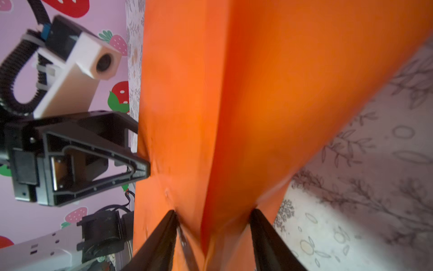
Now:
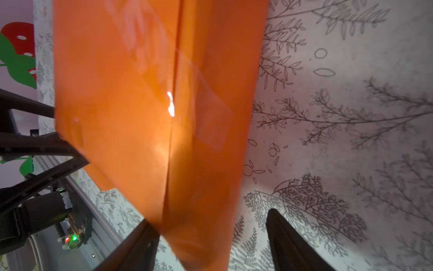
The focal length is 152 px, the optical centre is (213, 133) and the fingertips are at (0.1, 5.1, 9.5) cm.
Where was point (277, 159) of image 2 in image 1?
[346, 248]
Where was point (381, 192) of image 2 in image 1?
out of view
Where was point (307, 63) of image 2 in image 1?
[382, 141]
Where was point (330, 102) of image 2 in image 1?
[427, 198]
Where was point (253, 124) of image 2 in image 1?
[311, 198]
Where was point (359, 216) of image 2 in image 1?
out of view
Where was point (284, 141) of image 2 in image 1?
[355, 229]
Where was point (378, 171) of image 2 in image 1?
out of view
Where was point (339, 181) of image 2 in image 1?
out of view
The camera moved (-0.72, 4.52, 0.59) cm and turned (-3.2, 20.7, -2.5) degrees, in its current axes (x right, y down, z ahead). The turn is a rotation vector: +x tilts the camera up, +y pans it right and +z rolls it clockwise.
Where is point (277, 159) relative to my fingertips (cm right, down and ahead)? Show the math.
Same point in image 1: (346, 248)
Lens distortion: small
With the camera's turn undone = (346, 248) rotated by (3.2, -20.7, 2.5) degrees = (264, 219)
Shift in y = 219 − 159 = 60 px
Pixels from centre = 219 − 133 = 86 px
Depth = (focal length × move down − pixels from centre × move ahead) / shift = (152 × 4.52 − 86 × 0.59) / 60 = (687.04 − 50.74) / 60 = 636.3 / 60 = 10.6 cm
Right of the camera = (x − centre x) × depth / focal length = (277 − 213) × 10.6 / 152 = 4.5 cm
Down from the camera = (y − centre y) × depth / focal length = (159 − 133) × 10.6 / 152 = 1.8 cm
From the fingertips = (right, down, depth) − fingertips = (4.5, 1.8, 10.6) − (0.1, 5.1, 9.5) = (4.4, -3.3, 1.1) cm
Is that point where the fingertips would close? no
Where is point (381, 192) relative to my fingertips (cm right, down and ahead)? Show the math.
Same point in image 1: out of view, so can't triangulate
Depth by eye ≈ 8.8 cm
Right of the camera ≈ 9.8 cm
Down from the camera ≈ 3.2 cm
From the fingertips = (right, down, depth) − fingertips = (9.8, 3.2, 8.8) − (0.1, 5.1, 9.5) = (9.7, -1.9, -0.7) cm
Is that point where the fingertips would close? no
